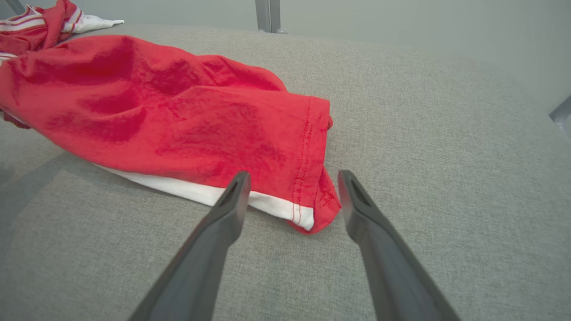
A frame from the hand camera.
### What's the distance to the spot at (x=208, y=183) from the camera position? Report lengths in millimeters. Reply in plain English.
In this image, the depth of the spot at (x=208, y=183) is roughly 187 mm.

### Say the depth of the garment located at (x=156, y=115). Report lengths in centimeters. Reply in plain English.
Along the camera's viewing axis, the garment located at (x=156, y=115) is 20.3 cm out.

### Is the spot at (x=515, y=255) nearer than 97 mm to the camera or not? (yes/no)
No.

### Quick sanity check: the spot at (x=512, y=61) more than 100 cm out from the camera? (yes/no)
No.

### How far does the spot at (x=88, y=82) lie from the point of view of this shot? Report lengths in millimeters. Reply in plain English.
Measured from the camera, the spot at (x=88, y=82) is 188 mm away.

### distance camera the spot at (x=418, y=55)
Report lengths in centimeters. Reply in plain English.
The z-distance from the camera to the spot at (x=418, y=55) is 35.0 cm.

